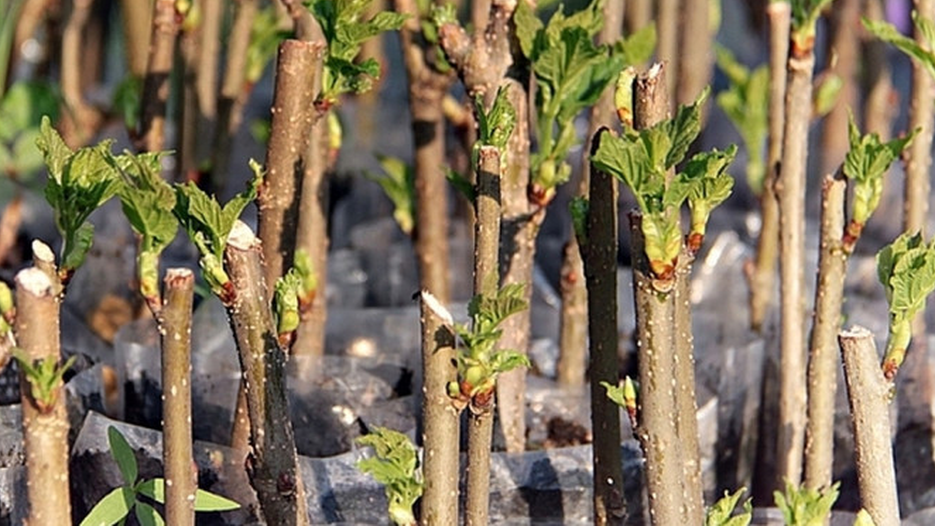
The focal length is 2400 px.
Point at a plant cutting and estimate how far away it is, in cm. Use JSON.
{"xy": [807, 7], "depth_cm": 77.2}
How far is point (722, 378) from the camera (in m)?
0.83
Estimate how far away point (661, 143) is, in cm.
65.4
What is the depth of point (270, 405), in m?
0.68
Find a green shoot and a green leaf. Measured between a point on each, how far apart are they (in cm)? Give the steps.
Green shoot: pixel (564, 84), depth ≈ 73.9 cm
Green leaf: pixel (908, 286), depth ≈ 68.4 cm
Offset across the image ≈ 11.0 cm
Depth offset = 73.9 - 68.4 = 5.5 cm
Total distance = √(offset across the image² + depth offset²) = √(11.0² + 5.5²) = 12.3 cm
